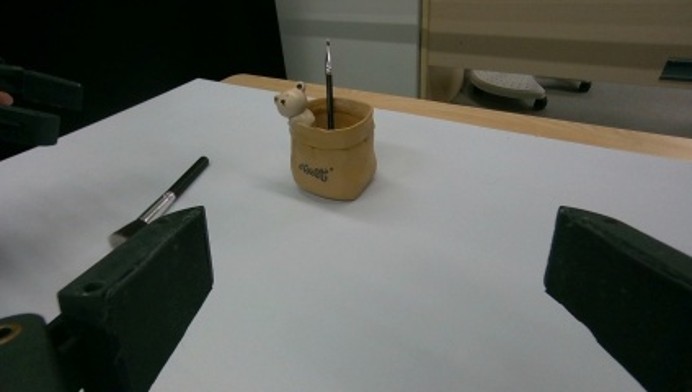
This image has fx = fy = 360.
The camera depth at the thin brush near (x=330, y=100) is 0.342 m.
Of the spot at pixel (x=673, y=97) and the spot at pixel (x=474, y=250), the one sitting further away is the spot at pixel (x=673, y=97).
From the viewpoint of this photo, the spot at pixel (x=448, y=162) is 0.378 m away.
When the spot at pixel (x=72, y=267) and the spot at pixel (x=519, y=128) are compared by distance to the camera, the closer is the spot at pixel (x=72, y=267).
The spot at pixel (x=230, y=106) sits 0.560 m from the camera.
From where the picture was taken, the spot at pixel (x=637, y=28) is about 1.100 m away.
The real-world distance between the thin brush near (x=330, y=100) and the spot at pixel (x=230, y=106) is approximately 0.279 m.
